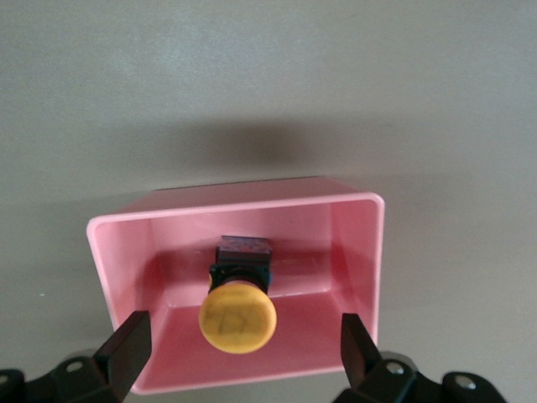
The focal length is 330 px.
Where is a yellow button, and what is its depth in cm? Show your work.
Position in the image: (237, 314)
Edges: (199, 318), (276, 318)
Apparent span = 276 − 199 = 77 px
Actual span ≈ 3.8 cm
Distance from the camera = focal length × actual span ÷ apparent span = 330 × 3.8 ÷ 77 = 16.3 cm
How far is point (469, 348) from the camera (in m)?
0.287
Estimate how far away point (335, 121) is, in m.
0.216
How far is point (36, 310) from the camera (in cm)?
23.5
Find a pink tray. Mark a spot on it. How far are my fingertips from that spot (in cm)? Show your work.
Where the fingertips would meet: at (249, 321), depth ≈ 16.4 cm
Pink tray: at (153, 247), depth ≈ 22.7 cm
Ahead = object depth − fingertip depth = 22.7 − 16.4 = 6.3 cm
Right of the fingertips ≈ -7.1 cm
Down from the fingertips ≈ -2.9 cm
Straight-line distance = √(ahead² + right² + down²) = √(6.3² + (-7.1)² + (-2.9)²) = 9.9 cm
